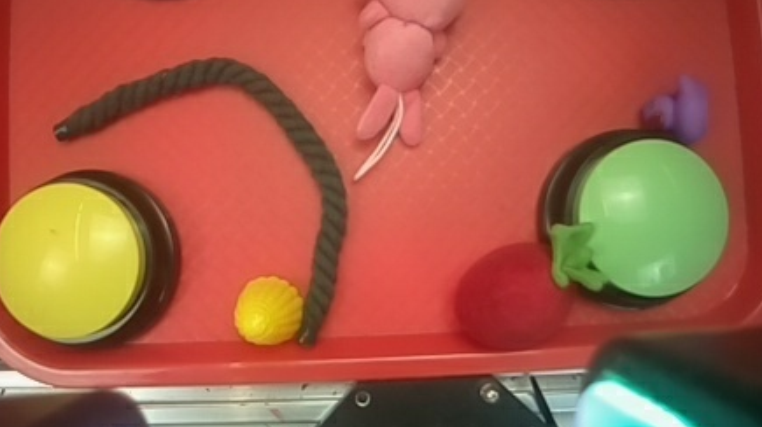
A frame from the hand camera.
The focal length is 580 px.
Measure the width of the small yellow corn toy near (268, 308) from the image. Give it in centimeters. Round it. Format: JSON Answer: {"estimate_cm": 3}
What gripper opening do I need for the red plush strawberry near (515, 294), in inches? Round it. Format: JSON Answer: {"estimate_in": 2}
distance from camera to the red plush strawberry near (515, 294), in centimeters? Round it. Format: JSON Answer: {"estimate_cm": 24}
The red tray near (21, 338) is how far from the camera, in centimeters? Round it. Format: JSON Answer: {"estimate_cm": 27}
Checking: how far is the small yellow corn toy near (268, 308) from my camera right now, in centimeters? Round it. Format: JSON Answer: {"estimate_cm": 25}
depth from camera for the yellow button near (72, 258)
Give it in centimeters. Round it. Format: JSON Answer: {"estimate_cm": 24}
